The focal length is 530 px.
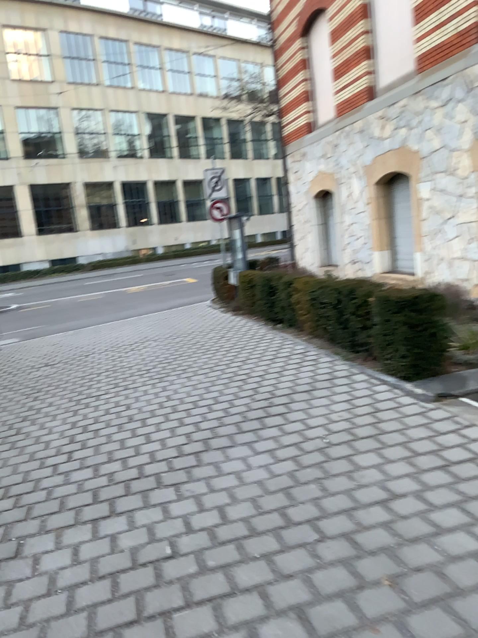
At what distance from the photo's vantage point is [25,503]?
3316 millimetres

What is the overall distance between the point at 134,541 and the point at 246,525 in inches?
22.9

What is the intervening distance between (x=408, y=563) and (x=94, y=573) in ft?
4.68

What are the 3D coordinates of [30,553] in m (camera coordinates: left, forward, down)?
(1.08, 2.76, 1.25)

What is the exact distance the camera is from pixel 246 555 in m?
2.45

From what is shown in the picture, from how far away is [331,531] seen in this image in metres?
2.56

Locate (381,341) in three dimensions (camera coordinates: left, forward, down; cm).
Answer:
(-128, 473, 26)

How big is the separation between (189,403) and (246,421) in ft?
2.55

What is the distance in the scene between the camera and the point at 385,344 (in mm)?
4695

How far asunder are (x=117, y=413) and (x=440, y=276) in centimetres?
323

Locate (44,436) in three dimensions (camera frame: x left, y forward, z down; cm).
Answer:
(162, 446, 104)

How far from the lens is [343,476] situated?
3.12m

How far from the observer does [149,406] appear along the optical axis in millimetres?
4895

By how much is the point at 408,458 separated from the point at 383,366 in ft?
5.65

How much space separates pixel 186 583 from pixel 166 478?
3.68 ft

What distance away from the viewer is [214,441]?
3.92m

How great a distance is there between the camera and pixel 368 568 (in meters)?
2.23

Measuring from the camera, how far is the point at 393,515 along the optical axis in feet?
8.59
